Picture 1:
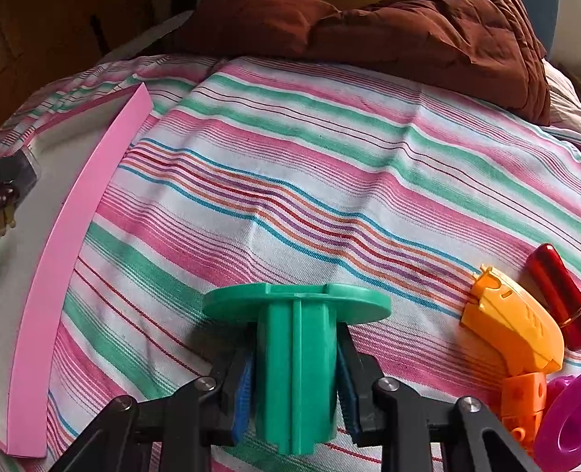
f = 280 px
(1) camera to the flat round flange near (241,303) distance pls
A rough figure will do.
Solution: 97 mm
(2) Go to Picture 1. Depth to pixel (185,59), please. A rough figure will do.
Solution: 301 mm
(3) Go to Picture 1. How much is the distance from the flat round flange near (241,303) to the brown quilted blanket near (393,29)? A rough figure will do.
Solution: 285 mm
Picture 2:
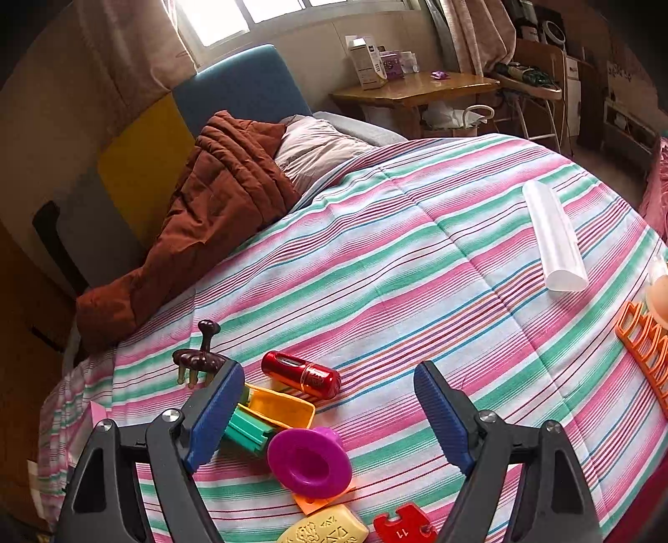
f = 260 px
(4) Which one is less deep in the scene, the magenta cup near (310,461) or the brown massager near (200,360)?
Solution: the magenta cup
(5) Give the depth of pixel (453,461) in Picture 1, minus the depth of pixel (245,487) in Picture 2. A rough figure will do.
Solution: -115 mm
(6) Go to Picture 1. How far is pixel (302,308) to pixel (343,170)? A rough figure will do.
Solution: 105 mm
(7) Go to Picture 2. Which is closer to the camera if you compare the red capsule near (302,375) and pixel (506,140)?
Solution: the red capsule near (302,375)
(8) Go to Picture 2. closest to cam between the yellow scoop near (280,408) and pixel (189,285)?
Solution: the yellow scoop near (280,408)
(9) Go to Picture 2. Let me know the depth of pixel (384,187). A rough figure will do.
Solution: 330 mm
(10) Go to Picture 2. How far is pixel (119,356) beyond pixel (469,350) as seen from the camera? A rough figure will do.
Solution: 132 mm
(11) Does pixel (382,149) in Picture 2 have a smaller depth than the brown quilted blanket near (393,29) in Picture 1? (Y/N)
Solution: N
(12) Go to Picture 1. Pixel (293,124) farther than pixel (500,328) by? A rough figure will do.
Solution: 101 mm
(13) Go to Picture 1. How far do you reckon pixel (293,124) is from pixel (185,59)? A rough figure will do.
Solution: 231 mm
